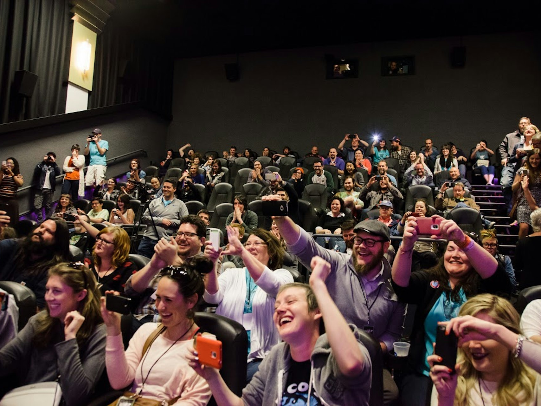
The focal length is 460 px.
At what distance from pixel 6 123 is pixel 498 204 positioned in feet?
25.0

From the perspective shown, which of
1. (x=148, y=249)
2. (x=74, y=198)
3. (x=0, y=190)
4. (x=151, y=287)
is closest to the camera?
(x=151, y=287)

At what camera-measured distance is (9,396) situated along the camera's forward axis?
1.80 m

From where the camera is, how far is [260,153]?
37.9 ft

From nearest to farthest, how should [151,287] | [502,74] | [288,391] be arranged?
[288,391] → [151,287] → [502,74]

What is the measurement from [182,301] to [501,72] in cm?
1021

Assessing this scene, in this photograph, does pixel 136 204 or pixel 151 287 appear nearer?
pixel 151 287

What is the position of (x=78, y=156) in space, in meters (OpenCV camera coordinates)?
(-3.34, -0.81, 8.00)

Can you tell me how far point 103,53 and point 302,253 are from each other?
30.7 ft

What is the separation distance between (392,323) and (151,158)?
1015 centimetres

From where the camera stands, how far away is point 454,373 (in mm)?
1268

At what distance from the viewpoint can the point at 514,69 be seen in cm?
985

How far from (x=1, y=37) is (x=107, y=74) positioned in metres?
2.55

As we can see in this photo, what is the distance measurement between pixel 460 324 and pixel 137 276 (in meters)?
1.66

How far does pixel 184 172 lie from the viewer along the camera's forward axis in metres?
7.89

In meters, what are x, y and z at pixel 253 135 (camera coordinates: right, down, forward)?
(-0.43, -1.70, 11.63)

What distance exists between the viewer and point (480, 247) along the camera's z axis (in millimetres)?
2005

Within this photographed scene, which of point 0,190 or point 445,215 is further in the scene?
point 0,190

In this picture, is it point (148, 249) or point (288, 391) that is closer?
point (288, 391)

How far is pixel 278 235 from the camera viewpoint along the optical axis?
13.2 ft

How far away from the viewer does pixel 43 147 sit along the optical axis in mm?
7767

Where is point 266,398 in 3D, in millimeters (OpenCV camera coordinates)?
(-14, 666, 1561)

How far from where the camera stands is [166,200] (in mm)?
5533
